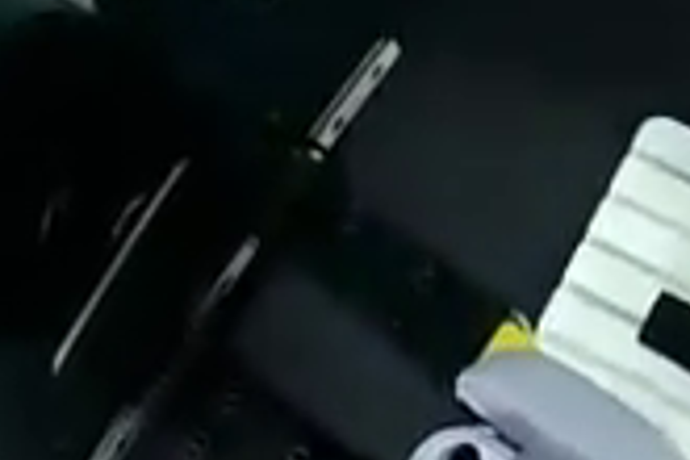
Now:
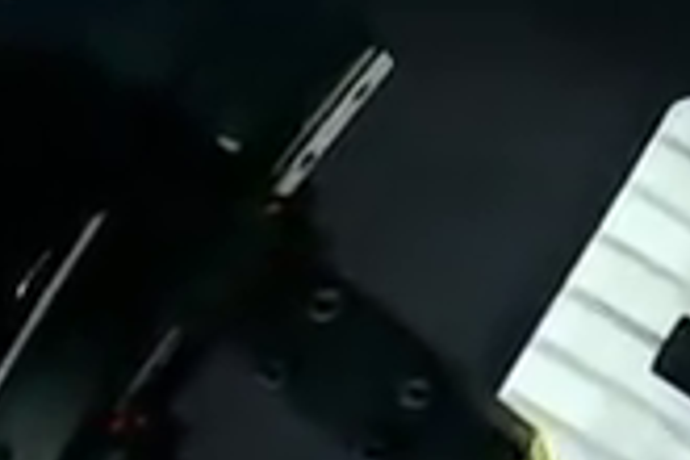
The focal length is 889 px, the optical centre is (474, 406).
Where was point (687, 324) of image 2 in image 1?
[665, 297]
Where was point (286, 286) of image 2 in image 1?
[328, 203]
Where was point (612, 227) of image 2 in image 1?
[598, 231]
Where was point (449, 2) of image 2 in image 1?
[449, 53]
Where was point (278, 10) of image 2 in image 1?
[303, 69]
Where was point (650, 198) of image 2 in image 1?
[630, 205]
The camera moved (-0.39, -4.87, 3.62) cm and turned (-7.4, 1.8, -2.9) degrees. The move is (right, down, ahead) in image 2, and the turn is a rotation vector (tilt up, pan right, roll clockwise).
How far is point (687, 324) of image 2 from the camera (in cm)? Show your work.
In image 1: (665, 297)
Lens distortion: small
Corrected for the turn = (665, 297) rotated by (7.4, -1.8, 2.9) degrees = (648, 188)
Shift in y = 188 - 324 = -136 px
Pixels from centre = 188 - 406 = -218 px
Depth = (focal length × move down - pixels from centre × move ahead) / shift = (889 × (-4.87) - (-218) × 3.62) / (-136) = (-4329.43 - (-789.16)) / (-136) = -3540.27 / (-136) = 26.0 cm
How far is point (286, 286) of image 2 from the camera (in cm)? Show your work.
In image 1: (328, 203)
Lens distortion: small
Corrected for the turn = (328, 203) rotated by (7.4, -1.8, 2.9) degrees = (307, 68)
Shift in y = 68 - 286 = -218 px
Pixels from centre = 68 - 406 = -338 px
Depth = (focal length × move down - pixels from centre × move ahead) / shift = (889 × (-4.87) - (-338) × 3.62) / (-218) = (-4329.43 - (-1223.56)) / (-218) = -3105.87 / (-218) = 14.2 cm
